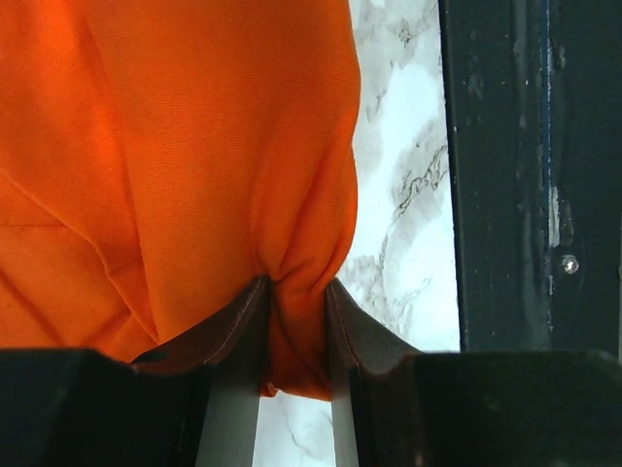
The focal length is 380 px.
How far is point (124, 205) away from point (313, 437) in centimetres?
14.1

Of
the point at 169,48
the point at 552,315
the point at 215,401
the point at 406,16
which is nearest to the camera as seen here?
the point at 215,401

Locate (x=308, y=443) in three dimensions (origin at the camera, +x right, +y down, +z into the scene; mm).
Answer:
(-2, 102, 188)

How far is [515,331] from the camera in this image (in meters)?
0.223

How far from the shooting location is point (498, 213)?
8.14 inches

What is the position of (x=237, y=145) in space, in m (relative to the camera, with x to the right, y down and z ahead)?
(-0.023, -0.029, 0.117)

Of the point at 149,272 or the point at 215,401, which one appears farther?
the point at 149,272

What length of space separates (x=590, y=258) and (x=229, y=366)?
0.806 feet

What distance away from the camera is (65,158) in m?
0.120

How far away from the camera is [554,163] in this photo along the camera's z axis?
21.3 cm

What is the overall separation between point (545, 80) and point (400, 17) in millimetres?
93

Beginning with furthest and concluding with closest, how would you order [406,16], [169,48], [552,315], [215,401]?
[552,315]
[406,16]
[169,48]
[215,401]

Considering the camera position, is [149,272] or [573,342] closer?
[149,272]

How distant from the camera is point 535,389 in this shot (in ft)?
0.102

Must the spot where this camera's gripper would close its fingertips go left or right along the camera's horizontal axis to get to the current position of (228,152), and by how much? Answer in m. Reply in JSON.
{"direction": "left", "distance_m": 0.020}

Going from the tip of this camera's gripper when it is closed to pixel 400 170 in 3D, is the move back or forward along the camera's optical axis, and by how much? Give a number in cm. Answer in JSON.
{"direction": "forward", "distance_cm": 3.3}

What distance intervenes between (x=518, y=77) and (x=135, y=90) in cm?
18.6

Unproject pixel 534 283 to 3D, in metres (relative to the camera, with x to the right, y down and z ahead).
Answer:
(0.130, 0.027, 0.222)

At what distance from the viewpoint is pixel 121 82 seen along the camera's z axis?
114 mm

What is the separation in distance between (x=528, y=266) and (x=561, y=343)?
0.062 m

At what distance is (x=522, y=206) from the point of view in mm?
212

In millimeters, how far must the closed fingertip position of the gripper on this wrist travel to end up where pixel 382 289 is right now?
57

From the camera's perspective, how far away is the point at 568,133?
0.212 meters

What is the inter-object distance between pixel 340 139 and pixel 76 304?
105mm

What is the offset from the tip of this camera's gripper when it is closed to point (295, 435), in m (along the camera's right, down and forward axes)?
(-0.002, 0.077, 0.036)

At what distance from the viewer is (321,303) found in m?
0.130
